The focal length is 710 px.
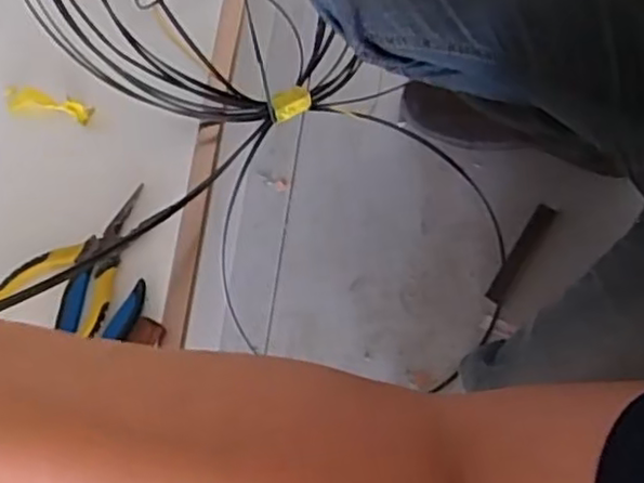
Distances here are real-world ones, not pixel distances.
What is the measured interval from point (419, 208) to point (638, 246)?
0.358 m

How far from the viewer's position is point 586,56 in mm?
490

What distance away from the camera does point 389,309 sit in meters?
0.763

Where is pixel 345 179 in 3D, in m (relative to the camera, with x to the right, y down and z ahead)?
(0.026, -0.070, 0.801)

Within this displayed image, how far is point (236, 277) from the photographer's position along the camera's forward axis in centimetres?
77.3

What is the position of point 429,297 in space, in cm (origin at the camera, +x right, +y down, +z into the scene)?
(11.4, 5.9, 76.4)

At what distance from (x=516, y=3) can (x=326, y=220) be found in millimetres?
372

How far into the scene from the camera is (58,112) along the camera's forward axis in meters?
0.614

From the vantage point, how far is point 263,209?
0.793m

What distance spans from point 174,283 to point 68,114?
0.181 meters

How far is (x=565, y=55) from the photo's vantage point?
0.488 m

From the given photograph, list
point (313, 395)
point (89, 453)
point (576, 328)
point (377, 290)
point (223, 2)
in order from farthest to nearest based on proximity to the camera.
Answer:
point (377, 290) → point (223, 2) → point (576, 328) → point (313, 395) → point (89, 453)

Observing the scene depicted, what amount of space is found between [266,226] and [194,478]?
0.557 m

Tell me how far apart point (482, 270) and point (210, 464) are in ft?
1.850

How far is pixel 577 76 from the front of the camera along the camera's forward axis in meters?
0.495

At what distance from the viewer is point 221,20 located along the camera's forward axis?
0.661 meters

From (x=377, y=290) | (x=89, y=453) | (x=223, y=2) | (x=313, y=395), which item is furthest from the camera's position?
(x=377, y=290)

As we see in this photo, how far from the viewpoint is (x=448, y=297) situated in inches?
30.01

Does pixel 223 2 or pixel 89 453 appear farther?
pixel 223 2

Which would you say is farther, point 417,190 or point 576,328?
point 417,190

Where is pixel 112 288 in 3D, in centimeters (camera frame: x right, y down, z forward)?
(-16.8, 3.8, 56.1)

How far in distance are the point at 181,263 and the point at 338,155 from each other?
0.280 m

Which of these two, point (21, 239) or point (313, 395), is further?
point (21, 239)
